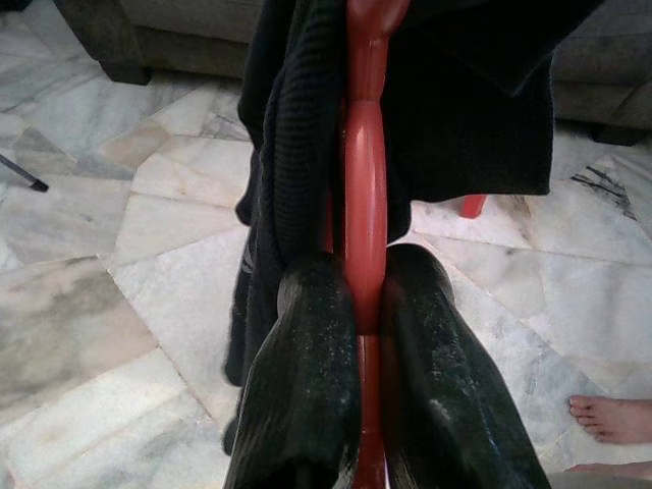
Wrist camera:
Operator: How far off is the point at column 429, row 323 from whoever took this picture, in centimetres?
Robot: 6.6 centimetres
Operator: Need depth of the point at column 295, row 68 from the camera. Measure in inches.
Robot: 3.4 inches
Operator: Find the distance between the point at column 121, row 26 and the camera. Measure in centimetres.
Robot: 106.5 centimetres
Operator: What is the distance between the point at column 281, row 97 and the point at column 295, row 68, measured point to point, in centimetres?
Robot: 0.8 centimetres
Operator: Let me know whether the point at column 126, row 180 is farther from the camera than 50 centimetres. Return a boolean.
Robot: True
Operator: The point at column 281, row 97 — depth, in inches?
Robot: 3.6 inches
